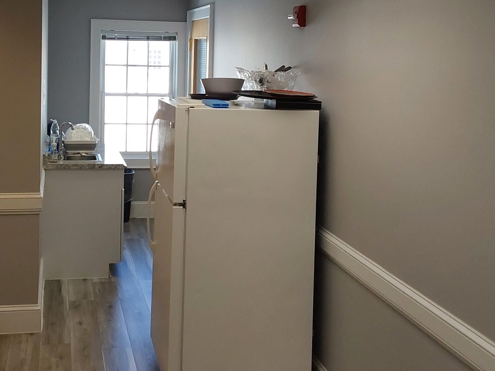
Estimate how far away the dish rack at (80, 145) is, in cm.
620.5
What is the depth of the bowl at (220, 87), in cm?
395.5
